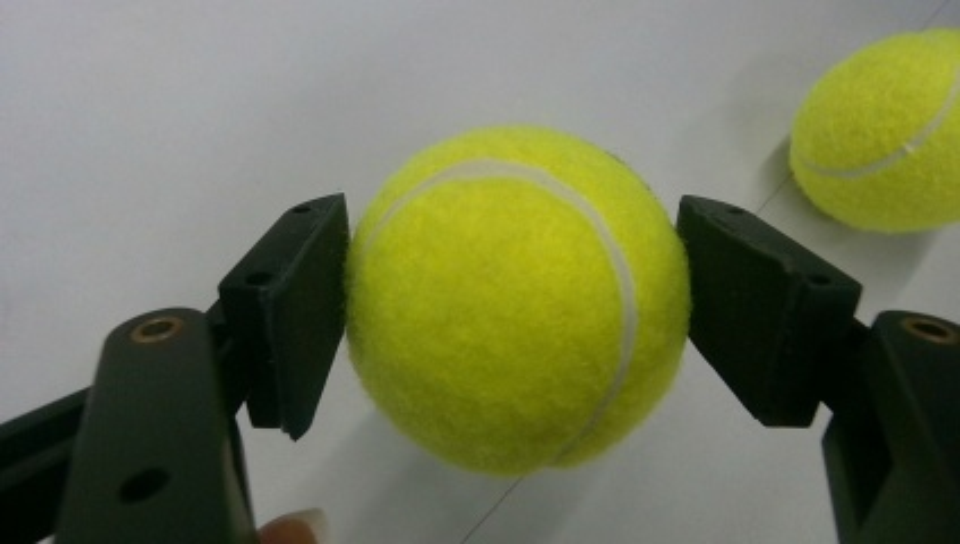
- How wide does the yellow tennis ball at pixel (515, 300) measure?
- ~6.6 cm
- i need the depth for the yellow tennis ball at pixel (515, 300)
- ~8.0 cm
